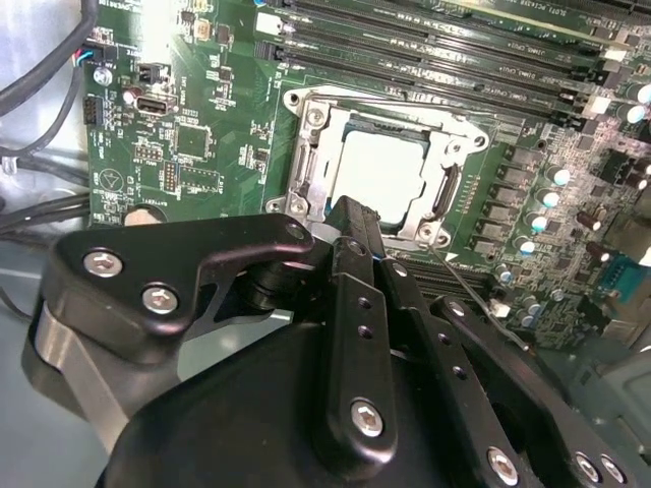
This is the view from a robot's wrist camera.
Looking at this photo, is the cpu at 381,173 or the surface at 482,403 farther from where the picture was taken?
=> cpu at 381,173
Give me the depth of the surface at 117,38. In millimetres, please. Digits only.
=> 181
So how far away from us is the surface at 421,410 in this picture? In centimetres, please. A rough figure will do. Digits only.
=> 8
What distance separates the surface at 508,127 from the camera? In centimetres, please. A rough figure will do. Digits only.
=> 20
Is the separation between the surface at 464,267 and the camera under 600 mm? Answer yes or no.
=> yes
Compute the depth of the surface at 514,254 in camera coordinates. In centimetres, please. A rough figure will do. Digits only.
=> 23
